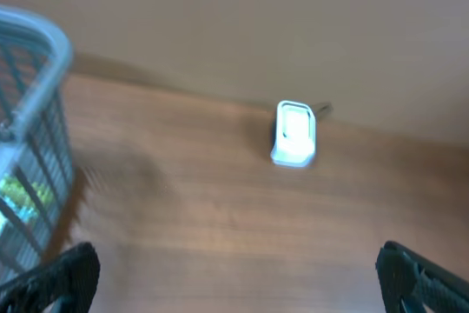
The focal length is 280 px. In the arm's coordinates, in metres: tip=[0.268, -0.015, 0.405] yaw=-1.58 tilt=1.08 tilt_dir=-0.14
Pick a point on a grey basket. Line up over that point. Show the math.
Grey basket: at (16, 47)
Where the gripper would land: below the image
Error right in the image ≈ -0.243 m
Error up in the image ≈ 0.279 m
Image right, in the arm's axes = (cos(yaw), sin(yaw)) = (cos(-1.58), sin(-1.58)) = (-0.009, -1.000)
Image up, in the arm's axes = (-sin(yaw), cos(yaw)) = (1.000, -0.009)
Move = error right · image right + error up · image up = -0.243 · (-0.009, -1.000) + 0.279 · (1.000, -0.009) = (0.281, 0.240) m
Target = tip + move = (0.268, -0.015) + (0.281, 0.240) = (0.549, 0.225) m
Distance to move = √(0.281² + 0.240²) = 0.370 m
Lined up before moving (within 0.02 m)? 0.370 ≥ 0.02, so no
